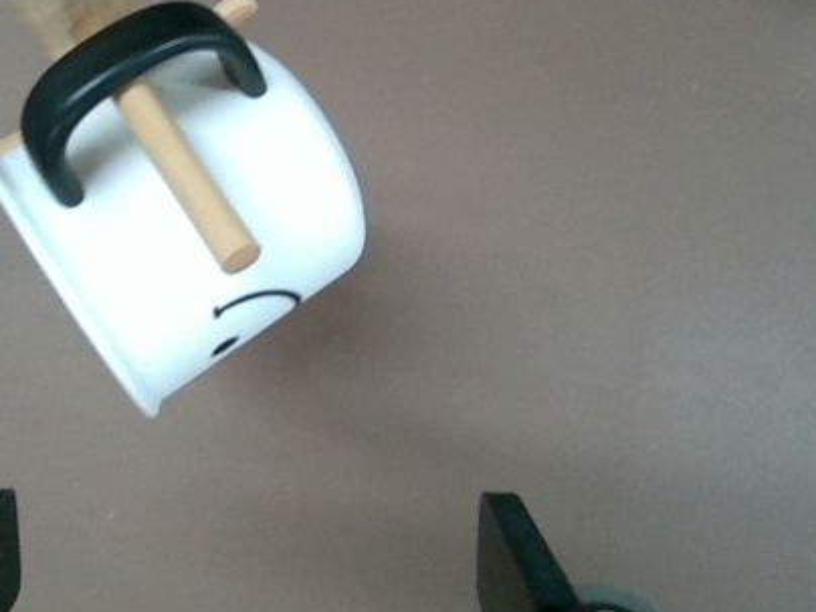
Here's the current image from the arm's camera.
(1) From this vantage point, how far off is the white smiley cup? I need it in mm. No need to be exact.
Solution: 205 mm
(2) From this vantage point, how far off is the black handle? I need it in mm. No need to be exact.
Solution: 184 mm
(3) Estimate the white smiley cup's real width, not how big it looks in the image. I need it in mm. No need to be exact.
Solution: 87 mm
